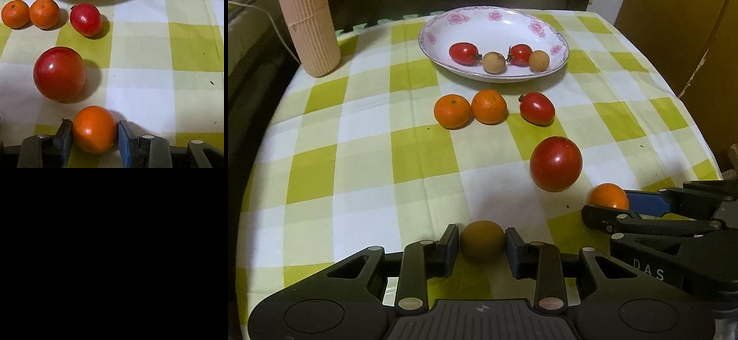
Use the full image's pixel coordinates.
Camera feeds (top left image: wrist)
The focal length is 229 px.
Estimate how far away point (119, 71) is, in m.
0.196
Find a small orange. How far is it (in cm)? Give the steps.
Pixel: (94, 129)
Edges: (94, 105), (94, 154)
Size in pixels = 154 - 105 = 49 px
Actual size: about 2.9 cm
Distance = focal length * actual size / size in pixels = 229 * 2.9 / 49 = 13.6 cm
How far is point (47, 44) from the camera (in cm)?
22.1
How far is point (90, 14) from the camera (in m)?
0.204
